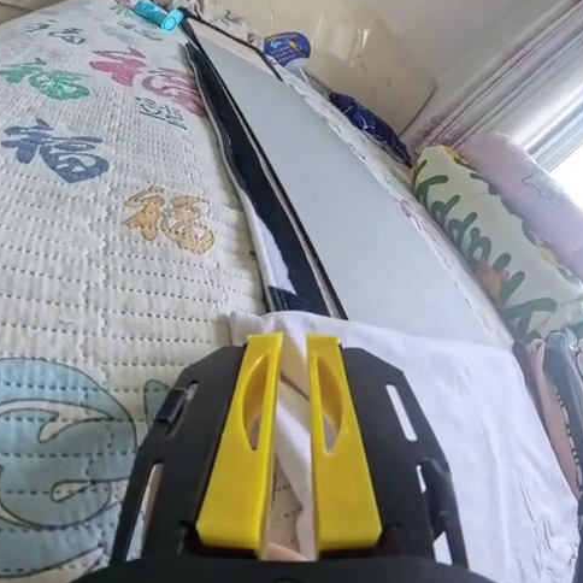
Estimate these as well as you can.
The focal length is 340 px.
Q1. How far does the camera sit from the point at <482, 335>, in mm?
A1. Around 1138 mm

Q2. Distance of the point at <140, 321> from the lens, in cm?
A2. Around 32.9 cm

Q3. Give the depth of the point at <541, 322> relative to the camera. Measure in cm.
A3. Around 185.0 cm

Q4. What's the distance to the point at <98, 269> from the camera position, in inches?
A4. Around 13.1 in

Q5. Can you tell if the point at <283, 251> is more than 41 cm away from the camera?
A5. Yes

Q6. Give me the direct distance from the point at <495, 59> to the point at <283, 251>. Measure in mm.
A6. Around 4806 mm

